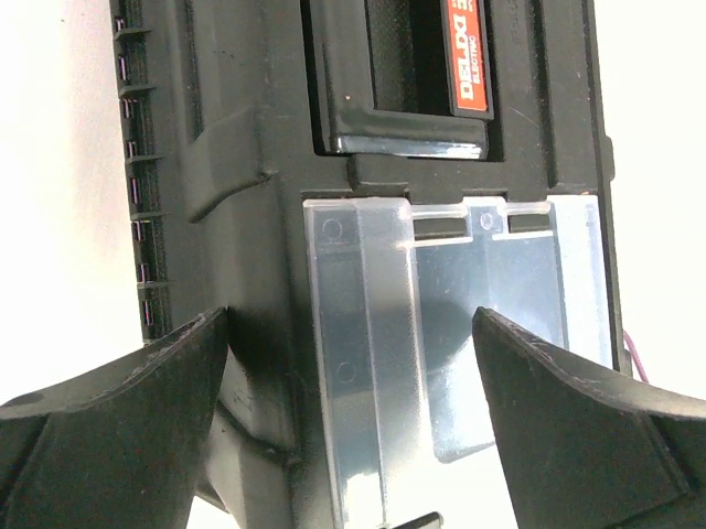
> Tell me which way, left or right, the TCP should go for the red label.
Right.
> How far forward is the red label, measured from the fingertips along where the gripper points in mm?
Approximately 113 millimetres.
